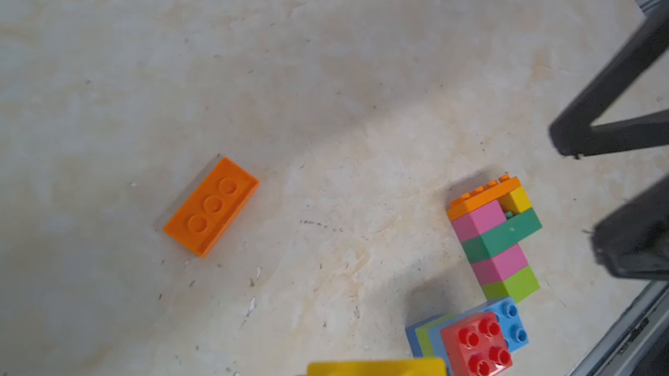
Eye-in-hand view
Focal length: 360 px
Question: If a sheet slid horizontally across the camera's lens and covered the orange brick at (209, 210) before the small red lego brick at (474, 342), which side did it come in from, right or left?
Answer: Left

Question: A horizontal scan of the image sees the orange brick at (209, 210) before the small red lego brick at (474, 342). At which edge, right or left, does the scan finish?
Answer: Right

